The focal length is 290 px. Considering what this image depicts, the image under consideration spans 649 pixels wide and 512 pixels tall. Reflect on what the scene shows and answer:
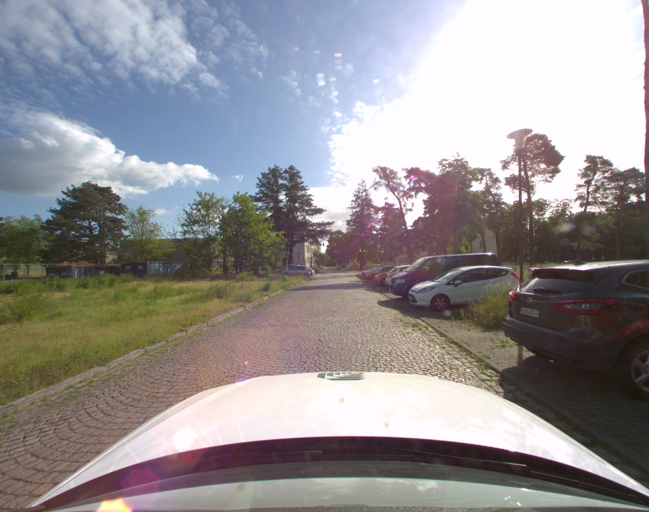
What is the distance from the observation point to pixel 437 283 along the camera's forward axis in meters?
9.63

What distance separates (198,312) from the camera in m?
8.93

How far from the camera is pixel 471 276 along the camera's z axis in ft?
35.5

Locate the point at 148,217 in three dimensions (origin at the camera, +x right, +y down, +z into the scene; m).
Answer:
(-35.56, -7.64, 59.68)

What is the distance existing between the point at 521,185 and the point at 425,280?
4.48m

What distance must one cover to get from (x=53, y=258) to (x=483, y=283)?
71037mm

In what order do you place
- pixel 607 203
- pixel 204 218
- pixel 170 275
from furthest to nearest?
pixel 607 203, pixel 204 218, pixel 170 275

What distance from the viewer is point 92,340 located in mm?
5321

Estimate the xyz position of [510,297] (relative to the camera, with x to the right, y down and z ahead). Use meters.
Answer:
(3.00, 0.66, 4.45)

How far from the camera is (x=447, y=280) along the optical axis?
9550 millimetres

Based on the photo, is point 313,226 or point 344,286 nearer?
point 344,286

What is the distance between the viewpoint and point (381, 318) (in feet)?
26.8

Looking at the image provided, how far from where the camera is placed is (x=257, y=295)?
1364 centimetres

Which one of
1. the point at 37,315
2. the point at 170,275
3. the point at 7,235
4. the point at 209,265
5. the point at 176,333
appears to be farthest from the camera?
the point at 7,235

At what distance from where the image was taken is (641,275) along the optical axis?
331cm

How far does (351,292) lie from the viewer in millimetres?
15376

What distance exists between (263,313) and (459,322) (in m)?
5.89

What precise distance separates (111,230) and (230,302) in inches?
2380

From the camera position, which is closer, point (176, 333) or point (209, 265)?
point (176, 333)

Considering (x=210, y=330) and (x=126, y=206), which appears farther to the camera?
(x=126, y=206)

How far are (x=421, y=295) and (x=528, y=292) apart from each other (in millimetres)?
5754

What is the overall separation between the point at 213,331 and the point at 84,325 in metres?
3.64

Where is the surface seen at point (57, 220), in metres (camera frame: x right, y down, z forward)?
(-46.67, -6.07, 52.36)
